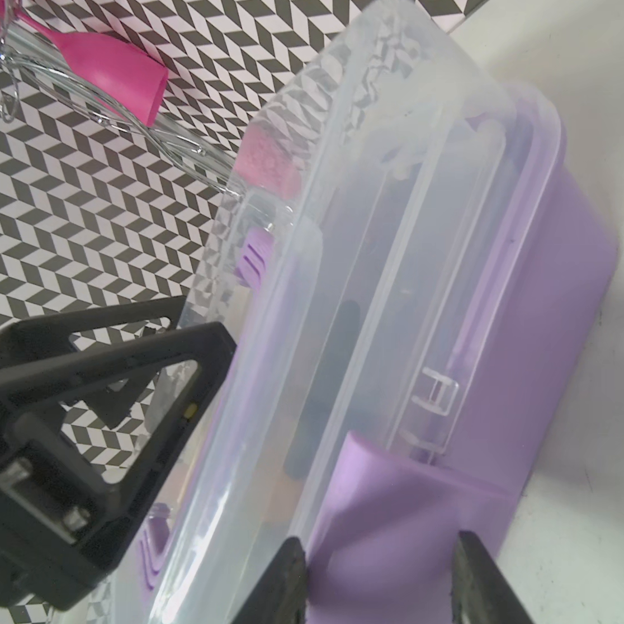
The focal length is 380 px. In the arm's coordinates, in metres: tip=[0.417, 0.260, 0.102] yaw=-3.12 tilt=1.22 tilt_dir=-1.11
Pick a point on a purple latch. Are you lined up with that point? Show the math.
Purple latch: at (384, 504)
Where the gripper would land if it went straight down: (358, 552)
Error right in the picture ~ 0.015 m
Error up in the picture ~ 0.009 m
Picture right, in the arm's axes = (cos(yaw), sin(yaw)) = (cos(-3.12), sin(-3.12)) = (-1.000, -0.022)
Picture up, in the arm's axes = (-sin(yaw), cos(yaw)) = (0.022, -1.000)
Move = error right * picture right + error up * picture up = 0.015 * (-1.000, -0.022) + 0.009 * (0.022, -1.000) = (-0.015, -0.009) m
Goal = tip + move = (0.417, 0.260) + (-0.015, -0.009) = (0.402, 0.251) m
Length of the move = sqrt((-0.015)**2 + (-0.009)**2) = 0.017 m
Lined up (within 0.02 m)? 0.017 < 0.02, so yes
